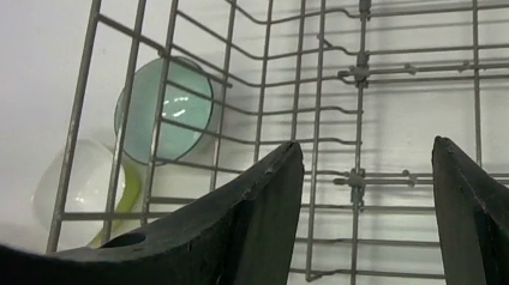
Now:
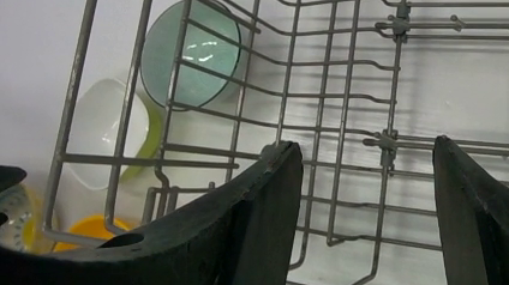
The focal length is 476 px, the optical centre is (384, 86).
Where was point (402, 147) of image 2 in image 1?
[370, 184]
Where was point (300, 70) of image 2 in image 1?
[271, 118]
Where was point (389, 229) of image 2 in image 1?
[363, 262]
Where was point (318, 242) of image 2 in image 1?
[297, 280]
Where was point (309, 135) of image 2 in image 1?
hidden
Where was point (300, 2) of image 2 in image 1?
[267, 56]
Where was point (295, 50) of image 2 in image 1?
[265, 101]
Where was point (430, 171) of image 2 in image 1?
[397, 204]
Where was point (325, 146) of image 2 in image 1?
hidden
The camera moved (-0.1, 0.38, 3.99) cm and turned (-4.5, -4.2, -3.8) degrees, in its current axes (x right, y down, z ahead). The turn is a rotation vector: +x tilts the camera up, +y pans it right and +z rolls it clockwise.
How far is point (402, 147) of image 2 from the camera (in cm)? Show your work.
Same point in image 1: (370, 184)
Lens distortion: small
Without the rotation = (370, 184) rotated by (4.5, 4.2, 3.8) degrees = (400, 146)
Disparity in x = 400 - 402 = -2 px, too small to triangulate
Depth by eye ≈ 39.2 cm
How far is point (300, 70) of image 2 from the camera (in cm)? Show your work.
Same point in image 1: (271, 118)
Lens distortion: small
Without the rotation = (271, 118) rotated by (4.5, 4.2, 3.8) degrees = (307, 74)
Disparity in x = 307 - 300 = 7 px, too small to triangulate
Depth by eye ≈ 46.4 cm
